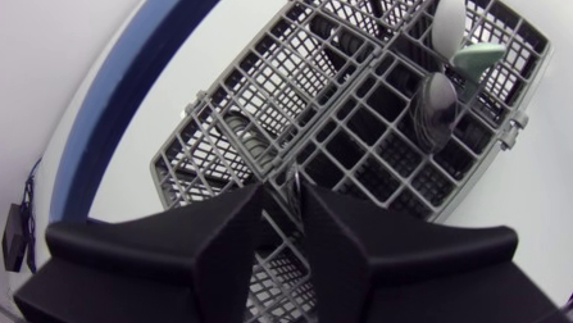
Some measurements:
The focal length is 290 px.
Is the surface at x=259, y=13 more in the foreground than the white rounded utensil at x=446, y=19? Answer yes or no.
no
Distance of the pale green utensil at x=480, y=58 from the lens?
9 centimetres
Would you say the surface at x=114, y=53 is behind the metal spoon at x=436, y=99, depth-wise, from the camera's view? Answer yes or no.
no
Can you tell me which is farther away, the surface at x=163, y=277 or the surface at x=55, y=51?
the surface at x=55, y=51
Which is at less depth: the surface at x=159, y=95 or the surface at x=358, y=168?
the surface at x=358, y=168
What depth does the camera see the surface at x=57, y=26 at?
43 centimetres
